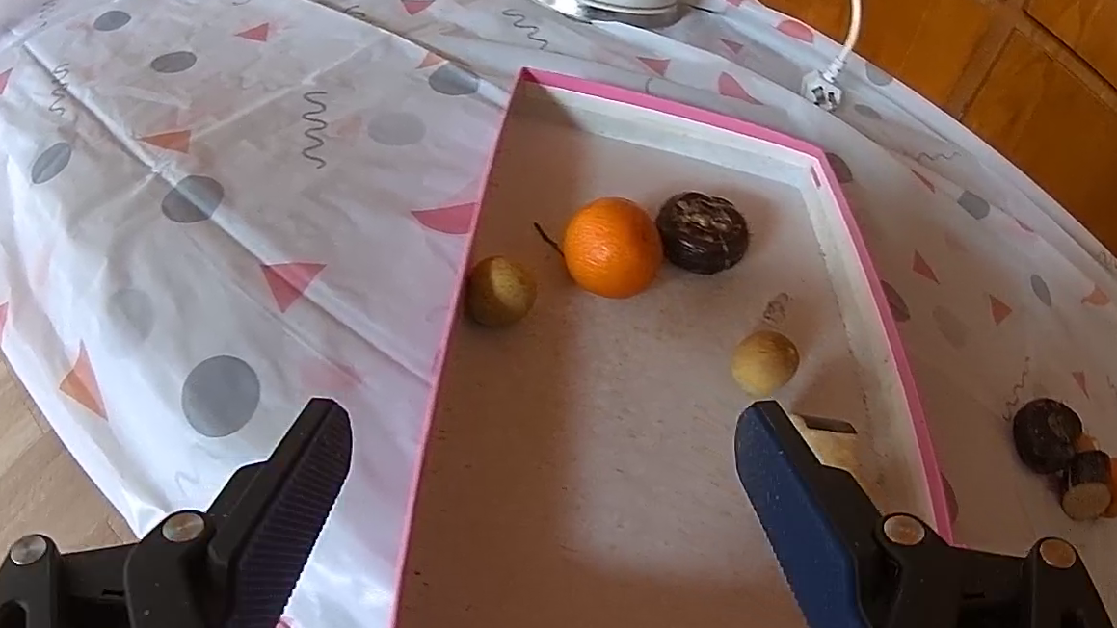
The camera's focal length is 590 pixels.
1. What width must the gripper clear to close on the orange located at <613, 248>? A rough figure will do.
0.04 metres.
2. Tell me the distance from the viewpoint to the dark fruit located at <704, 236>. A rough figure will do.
0.25 metres.
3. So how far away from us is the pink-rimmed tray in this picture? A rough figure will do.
0.16 metres.
